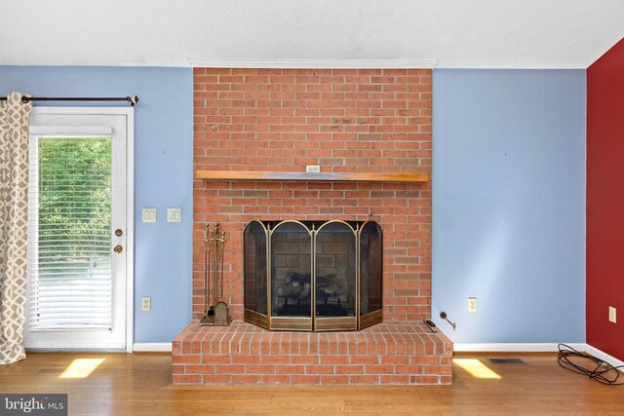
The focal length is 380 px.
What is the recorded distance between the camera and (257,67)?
115 inches

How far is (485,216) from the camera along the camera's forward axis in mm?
3002

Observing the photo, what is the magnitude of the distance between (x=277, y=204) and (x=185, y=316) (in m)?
1.13

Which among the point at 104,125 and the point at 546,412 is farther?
the point at 104,125

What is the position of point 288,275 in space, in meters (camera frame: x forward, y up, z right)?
(2.76, -0.49, -0.17)

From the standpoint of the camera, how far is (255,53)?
110 inches

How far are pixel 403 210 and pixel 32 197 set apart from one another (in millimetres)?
2858

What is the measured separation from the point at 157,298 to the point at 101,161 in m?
1.15

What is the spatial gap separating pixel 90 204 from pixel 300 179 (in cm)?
166

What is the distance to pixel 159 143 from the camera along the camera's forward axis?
298 cm

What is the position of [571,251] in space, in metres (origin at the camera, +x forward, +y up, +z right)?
(3.01, -0.35, 2.05)

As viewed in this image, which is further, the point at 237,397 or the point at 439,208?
the point at 439,208

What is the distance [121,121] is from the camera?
2.96 metres

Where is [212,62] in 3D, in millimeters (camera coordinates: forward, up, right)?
(2902, 1106, -761)

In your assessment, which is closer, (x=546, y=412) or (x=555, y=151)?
(x=546, y=412)

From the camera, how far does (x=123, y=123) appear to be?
296 centimetres

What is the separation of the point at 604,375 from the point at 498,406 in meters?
1.00

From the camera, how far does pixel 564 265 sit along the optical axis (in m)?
3.01

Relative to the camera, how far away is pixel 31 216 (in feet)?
9.61

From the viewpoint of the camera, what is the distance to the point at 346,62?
9.52 feet

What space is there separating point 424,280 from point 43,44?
3257mm
